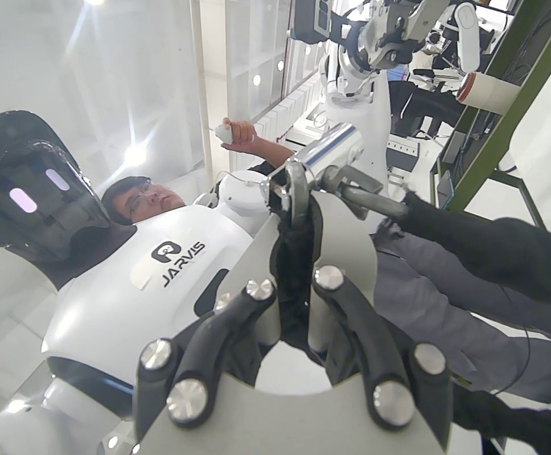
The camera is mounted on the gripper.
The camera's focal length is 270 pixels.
[request] Check whether the distance from the camera to the point at 3,263 is below 20 feet.
Options: Yes | No
[reply] Yes
[request] Check whether the distance from the camera to the point at 343,369 is below 0.6 feet.
Options: Yes | No
[reply] Yes
[request] Check whether the distance from the camera to the point at 78,180 is below 2 feet.
Options: Yes | No
[reply] Yes
[request] Check whether the distance from the camera to the point at 268,97 is below 16 feet.
Options: Yes | No
[reply] No
